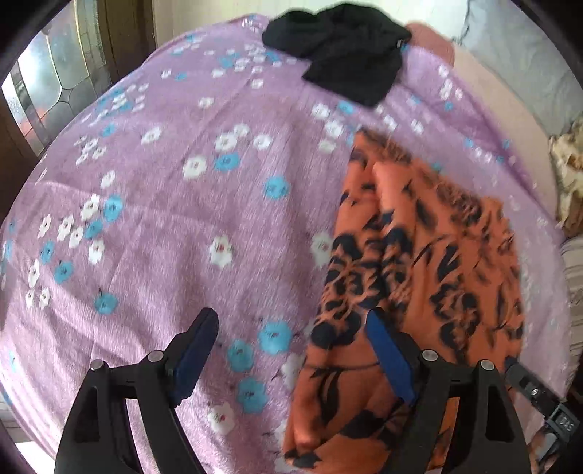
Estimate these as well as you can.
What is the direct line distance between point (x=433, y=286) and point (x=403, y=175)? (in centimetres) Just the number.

8.6

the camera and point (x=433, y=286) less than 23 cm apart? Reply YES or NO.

YES.

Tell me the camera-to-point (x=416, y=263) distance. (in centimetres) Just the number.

12.2

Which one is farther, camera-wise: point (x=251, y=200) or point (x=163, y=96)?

point (x=163, y=96)

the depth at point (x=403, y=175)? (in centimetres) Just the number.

14.9

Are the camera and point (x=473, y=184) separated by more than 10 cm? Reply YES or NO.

YES.

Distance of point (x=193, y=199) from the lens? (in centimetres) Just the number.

16.1

